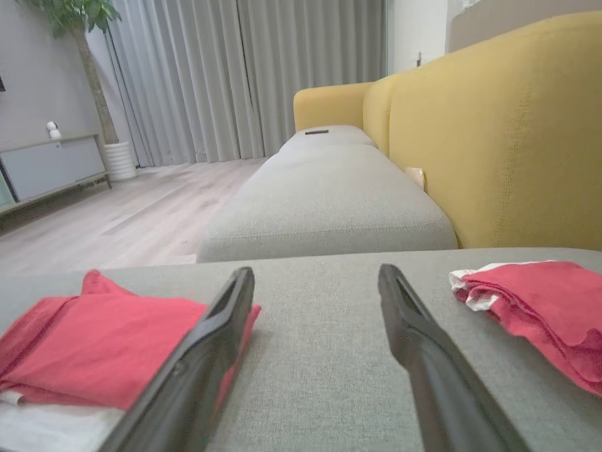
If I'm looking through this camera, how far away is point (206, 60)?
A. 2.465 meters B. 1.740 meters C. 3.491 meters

C

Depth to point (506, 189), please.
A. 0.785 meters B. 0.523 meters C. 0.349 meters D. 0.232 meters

B

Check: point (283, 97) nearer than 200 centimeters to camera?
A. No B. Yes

A

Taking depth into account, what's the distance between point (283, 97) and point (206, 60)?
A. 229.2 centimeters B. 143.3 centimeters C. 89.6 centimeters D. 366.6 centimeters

C

